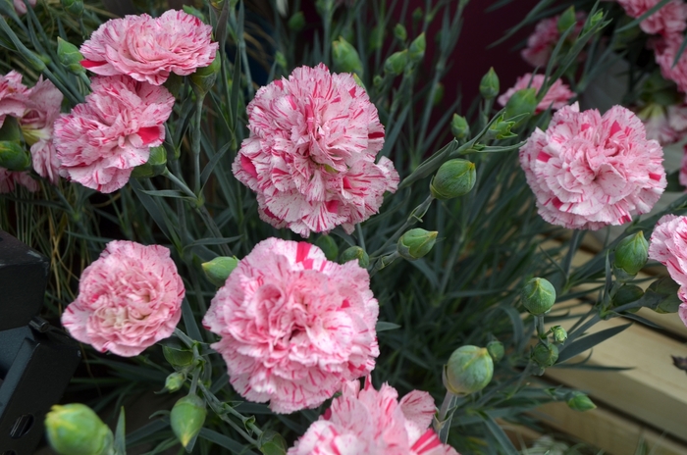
Input: distance from camera to the pale pink carnation located at <293, 325> in centimeters?
Output: Roughly 27.8 centimeters
Input: Based on this photo, what's the distance between the carnation bud located at <187, 420> and the pale pink carnation located at <293, 325> in centimeters?
Output: Roughly 5.3 centimeters
Input: Work out how far the carnation bud located at <187, 420> is from the camera's viewpoint. [centimeters]
Output: Roughly 29.0 centimeters
Input: does point <534, 288> sit further than 20 centimeters away from the lens
(yes/no)
Output: Yes
Input: So how far is point <348, 325> from point <38, 101> in centimeters?
Output: Roughly 19.8 centimeters
Input: Could you estimate how much farther point <38, 101> is from the camera than point <101, 132> in centimeters?
Output: Roughly 6.9 centimeters
Input: Tell me how far into the scene point <348, 325> sits, measured from the camera. [centimeters]
Output: Roughly 27.7 centimeters
Input: Estimate the true distance between point <534, 288> and point <101, 132>. [centimeters]
Output: Roughly 18.0 centimeters
